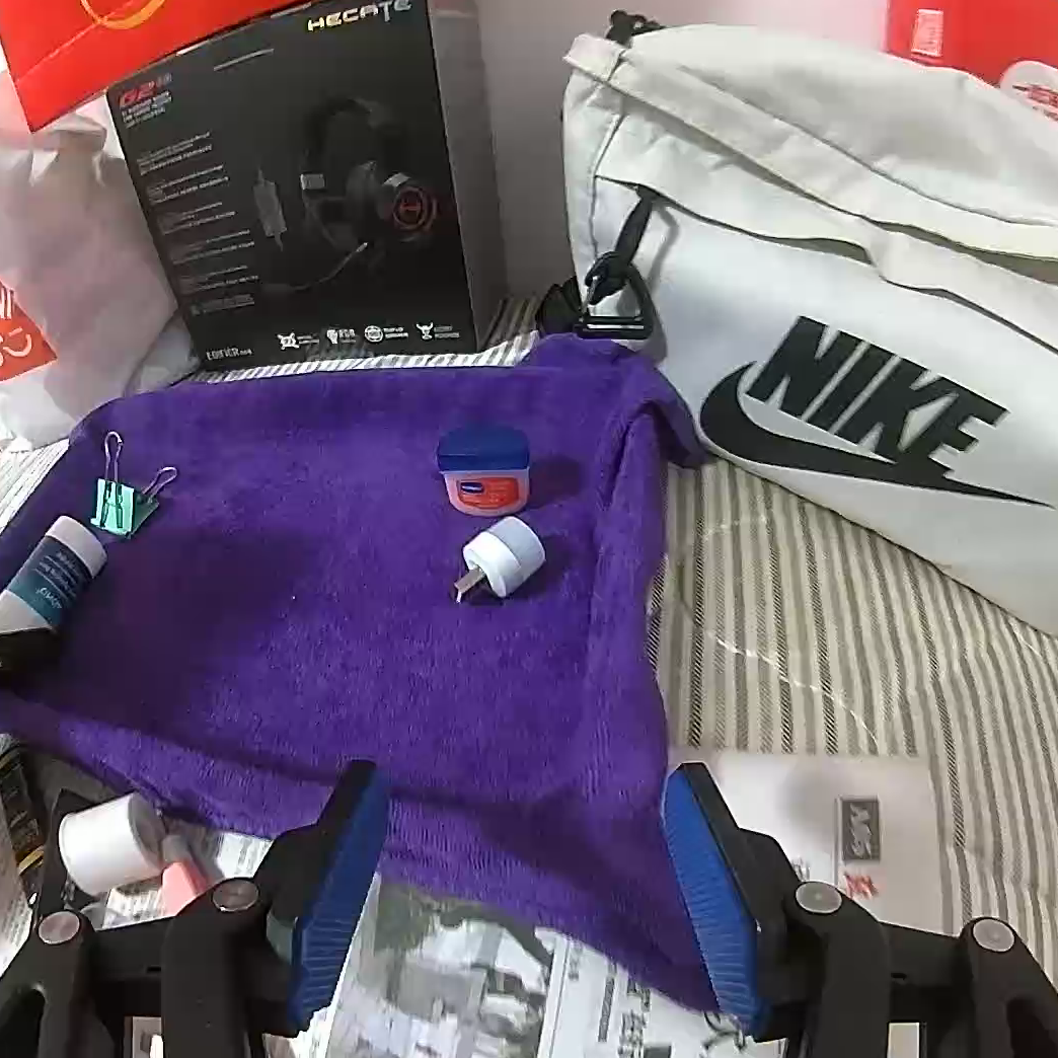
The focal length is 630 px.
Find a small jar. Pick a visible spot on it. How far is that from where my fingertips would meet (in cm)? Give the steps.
Where the fingertips would meet: pixel (533, 789), depth: about 12.9 cm
Small jar: pixel (482, 464), depth: about 23.6 cm
Forward = object depth - fingertip depth = 23.6 - 12.9 = 10.7 cm
Right of the fingertips: about -1.9 cm
Down from the fingertips: about -9.6 cm
Distance = sqrt(forward^2 + right^2 + down^2) = sqrt(10.7^2 + (-1.9)^2 + (-9.6)^2) = 14.5 cm
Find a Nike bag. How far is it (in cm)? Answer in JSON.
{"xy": [916, 304], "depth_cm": 16.3}
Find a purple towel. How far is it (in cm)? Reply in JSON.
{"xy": [274, 633], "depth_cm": 23.2}
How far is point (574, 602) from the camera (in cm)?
22.6
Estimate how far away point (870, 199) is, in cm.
17.2
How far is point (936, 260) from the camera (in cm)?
15.9
